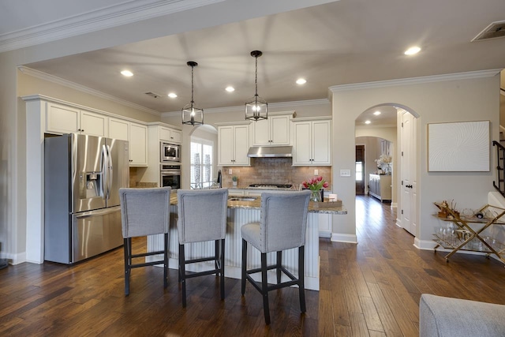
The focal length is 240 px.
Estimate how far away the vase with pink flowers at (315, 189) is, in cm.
256.1
